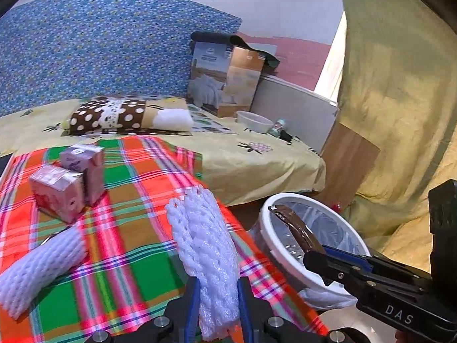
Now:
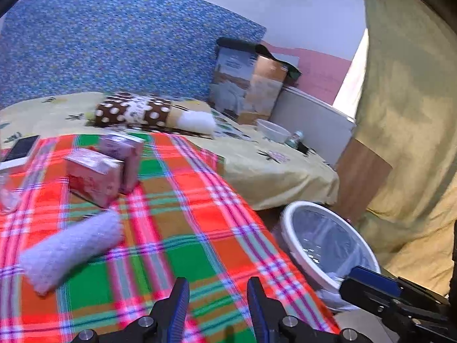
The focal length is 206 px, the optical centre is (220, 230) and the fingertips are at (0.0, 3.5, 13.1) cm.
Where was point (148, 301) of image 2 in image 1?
[114, 318]
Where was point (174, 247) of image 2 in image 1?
[139, 258]
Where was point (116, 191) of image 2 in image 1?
[80, 205]
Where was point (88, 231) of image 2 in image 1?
[51, 252]
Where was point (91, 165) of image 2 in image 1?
[52, 182]
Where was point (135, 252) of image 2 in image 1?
[99, 268]
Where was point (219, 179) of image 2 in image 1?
[190, 179]
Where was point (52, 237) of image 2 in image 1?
[19, 261]
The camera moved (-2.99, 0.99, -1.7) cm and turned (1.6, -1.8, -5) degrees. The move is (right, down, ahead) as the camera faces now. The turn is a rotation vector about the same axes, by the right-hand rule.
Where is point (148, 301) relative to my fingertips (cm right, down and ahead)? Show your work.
Same point in image 1: (114, 318)
Lens distortion: too large to triangulate
Estimated depth ≈ 16.3 cm
Right of the camera ≈ -6.2 cm
Down from the camera ≈ 6.2 cm
From the fingertips = (right, down, depth) - fingertips = (-6.2, 6.2, 16.3) - (0.0, 3.5, 13.1) = (-6.2, 2.7, 3.2) cm
Between the fingers? no
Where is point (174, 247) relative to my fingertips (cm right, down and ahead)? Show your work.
Same point in image 1: (139, 258)
Lens distortion: too large to triangulate
Estimated depth ≈ 21.6 cm
Right of the camera = (x - centre x) · depth / focal length = (174 - 220) · 21.6 / 206 = -4.8 cm
Down from the camera = (y - centre y) · depth / focal length = (247 - 230) · 21.6 / 206 = 1.8 cm
From the fingertips = (right, down, depth) - fingertips = (-4.8, 1.8, 21.6) - (0.0, 3.5, 13.1) = (-4.8, -1.7, 8.5) cm
Between the fingers? no
